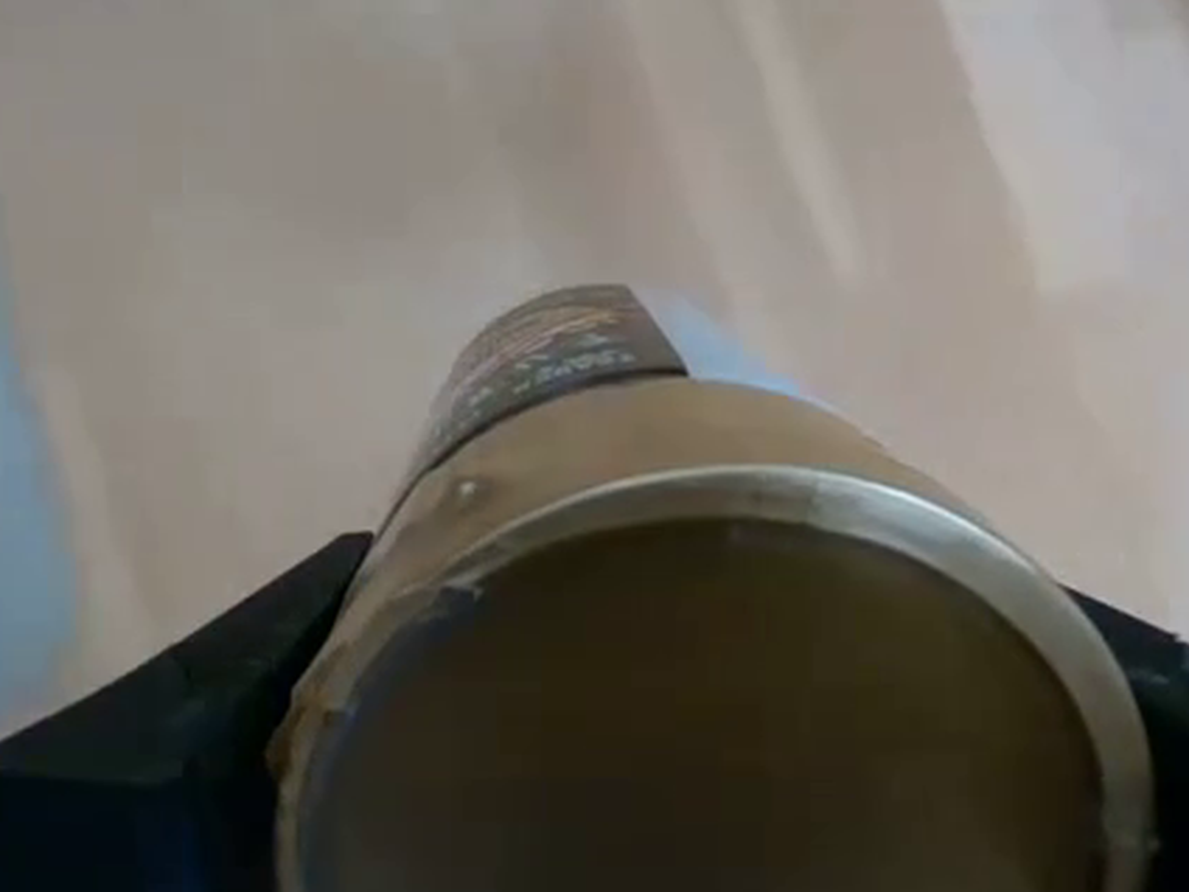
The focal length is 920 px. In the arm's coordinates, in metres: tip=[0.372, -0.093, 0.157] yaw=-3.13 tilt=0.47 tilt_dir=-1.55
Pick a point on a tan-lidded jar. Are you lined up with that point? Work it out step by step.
Tan-lidded jar: at (705, 697)
Spot straight below the gripper: (629, 583)
Error right in the image: about 0.001 m
Error up in the image: about -0.006 m
Image right, in the arm's axes = (cos(yaw), sin(yaw)) = (cos(-3.13), sin(-3.13)) = (-1.000, -0.012)
Image up, in the arm's axes = (-sin(yaw), cos(yaw)) = (0.012, -1.000)
Move = error right * image right + error up * image up = 0.001 * (-1.000, -0.012) + (-0.006) * (0.012, -1.000) = (-0.001, 0.006) m
New position = tip + move = (0.372, -0.093) + (-0.001, 0.006) = (0.371, -0.087) m
Length of the move = sqrt((-0.001)^2 + 0.006^2) = 0.006 m
Lined up (within 0.02 m)? 0.006 < 0.02, so yes
